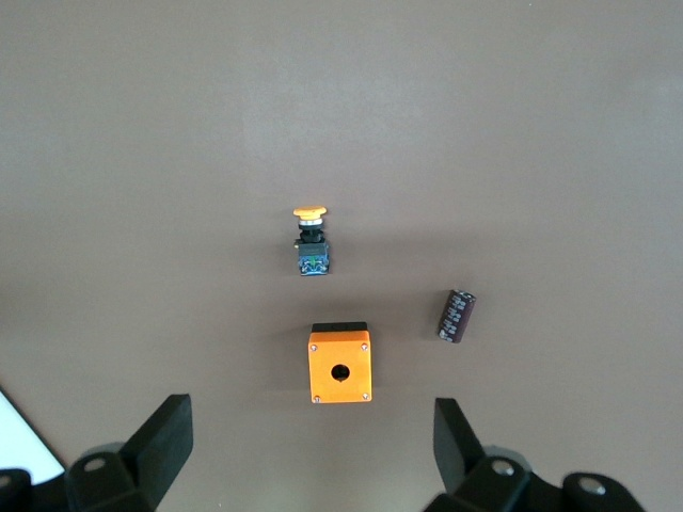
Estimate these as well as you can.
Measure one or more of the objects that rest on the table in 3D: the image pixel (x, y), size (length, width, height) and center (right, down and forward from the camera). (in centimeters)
- yellow push button switch: [339, 358]; [8.2, 7.1, 5.4]; [-0.2, 13.0, 51.7] cm
- black cylindrical capacitor: [455, 318]; [6.3, 2.7, 2.9]; [14.2, 7.3, 51.6] cm

